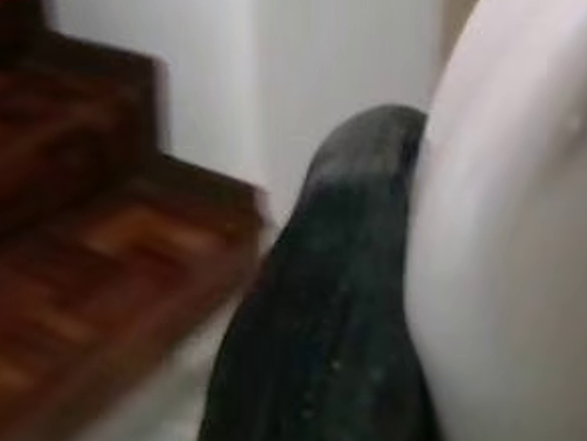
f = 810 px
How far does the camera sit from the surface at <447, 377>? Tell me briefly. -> The range from the camera to the surface at <447, 377> is 6 centimetres.
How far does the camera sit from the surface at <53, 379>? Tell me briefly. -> The range from the camera to the surface at <53, 379> is 97 centimetres.
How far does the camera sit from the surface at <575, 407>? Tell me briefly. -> The range from the camera to the surface at <575, 407> is 6 centimetres.
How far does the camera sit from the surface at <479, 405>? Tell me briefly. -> The range from the camera to the surface at <479, 405> is 6 centimetres.
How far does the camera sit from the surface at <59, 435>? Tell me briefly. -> The range from the camera to the surface at <59, 435> is 97 centimetres.
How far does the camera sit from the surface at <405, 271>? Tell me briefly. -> The range from the camera to the surface at <405, 271> is 6 centimetres.
